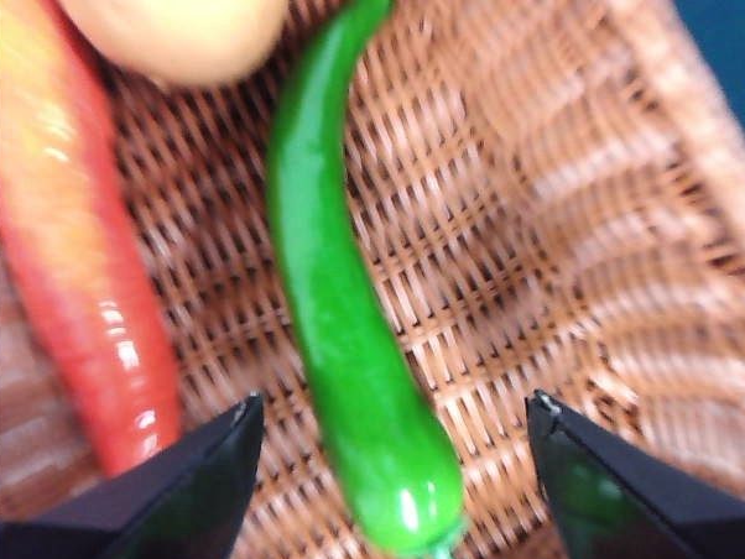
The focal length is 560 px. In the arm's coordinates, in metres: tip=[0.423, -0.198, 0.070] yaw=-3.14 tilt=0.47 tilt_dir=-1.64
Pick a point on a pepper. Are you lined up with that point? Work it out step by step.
Pepper: at (345, 322)
Going straight down, the gripper lands at: (396, 407)
Gap right in the image ≈ -0.013 m
Gap up in the image ≈ 0.022 m
Image right, in the arm's axes = (cos(yaw), sin(yaw)) = (cos(-3.14), sin(-3.14)) = (-1.000, -0.002)
Image up, in the arm's axes = (-sin(yaw), cos(yaw)) = (0.002, -1.000)
Move = gap right × image right + gap up × image up = -0.013 × (-1.000, -0.002) + 0.022 × (0.002, -1.000) = (0.013, -0.022) m
Goal = tip + move = (0.423, -0.198) + (0.013, -0.022) = (0.436, -0.220) m
Length of the move = √(0.013² + (-0.022)²) = 0.026 m
Lined up (within 0.02 m)? 0.026 ≥ 0.02, so no
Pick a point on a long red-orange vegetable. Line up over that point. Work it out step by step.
Long red-orange vegetable: at (86, 273)
Going straight down, the gripper lands at: (396, 407)
Gap right in the image ≈ -0.079 m
Gap up in the image ≈ 0.034 m
Image right, in the arm's axes = (cos(yaw), sin(yaw)) = (cos(-3.14), sin(-3.14)) = (-1.000, -0.002)
Image up, in the arm's axes = (-sin(yaw), cos(yaw)) = (0.002, -1.000)
Move = gap right × image right + gap up × image up = -0.079 × (-1.000, -0.002) + 0.034 × (0.002, -1.000) = (0.079, -0.034) m
Goal = tip + move = (0.423, -0.198) + (0.079, -0.034) = (0.502, -0.232) m
Length of the move = √(0.079² + (-0.034)²) = 0.086 m
Lined up before moving (within 0.02 m)? 0.086 ≥ 0.02, so no
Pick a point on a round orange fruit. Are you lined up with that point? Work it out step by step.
Round orange fruit: at (178, 31)
Going straight down, the gripper lands at: (396, 407)
Gap right in the image ≈ -0.053 m
Gap up in the image ≈ 0.092 m
Image right, in the arm's axes = (cos(yaw), sin(yaw)) = (cos(-3.14), sin(-3.14)) = (-1.000, -0.002)
Image up, in the arm's axes = (-sin(yaw), cos(yaw)) = (0.002, -1.000)
Move = gap right × image right + gap up × image up = -0.053 × (-1.000, -0.002) + 0.092 × (0.002, -1.000) = (0.053, -0.092) m
Goal = tip + move = (0.423, -0.198) + (0.053, -0.092) = (0.476, -0.290) m
Length of the move = √(0.053² + (-0.092)²) = 0.106 m
Lined up (within 0.02 m)? 0.106 ≥ 0.02, so no
